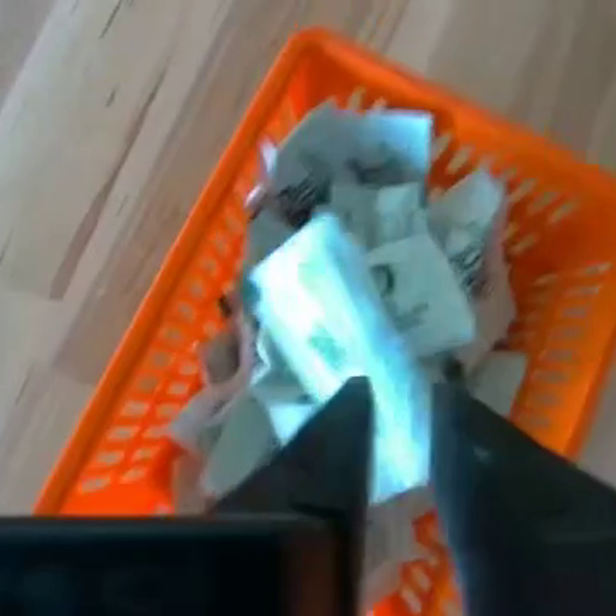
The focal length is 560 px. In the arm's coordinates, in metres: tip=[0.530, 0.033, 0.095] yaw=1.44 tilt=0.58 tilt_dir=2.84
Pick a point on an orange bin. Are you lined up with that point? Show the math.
Orange bin: pixel (582, 230)
Spot straight below the gripper: (358, 422)
Offset right in the picture ≈ 0.065 m
Offset up in the picture ≈ 0.057 m
Picture right, in the arm's axes = (cos(yaw), sin(yaw)) = (cos(1.44), sin(1.44)) = (0.130, 0.991)
Picture up, in the arm's axes = (-sin(yaw), cos(yaw)) = (-0.991, 0.130)
Move = offset right × picture right + offset up × picture up = 0.065 × (0.130, 0.991) + 0.057 × (-0.991, 0.130) = (-0.048, 0.072) m
New position = tip + move = (0.530, 0.033) + (-0.048, 0.072) = (0.482, 0.105) m
Length of the move = √((-0.048)² + 0.072²) = 0.087 m
Lined up (within 0.02 m)? 0.087 ≥ 0.02, so no
